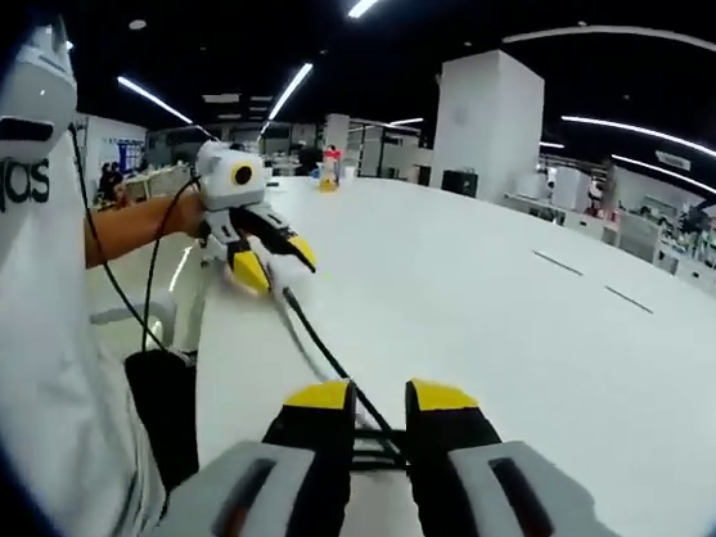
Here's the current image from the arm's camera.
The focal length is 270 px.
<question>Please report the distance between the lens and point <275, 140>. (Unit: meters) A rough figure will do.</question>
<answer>6.2</answer>
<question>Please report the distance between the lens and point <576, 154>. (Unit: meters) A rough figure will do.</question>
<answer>4.3</answer>
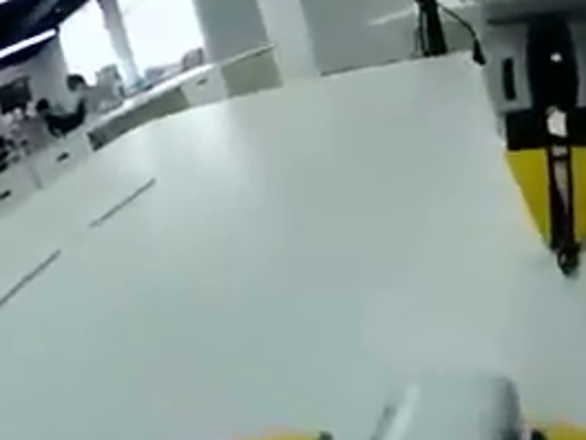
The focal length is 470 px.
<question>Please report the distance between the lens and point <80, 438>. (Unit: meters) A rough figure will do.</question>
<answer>0.2</answer>
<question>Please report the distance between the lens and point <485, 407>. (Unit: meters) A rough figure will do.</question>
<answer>0.1</answer>
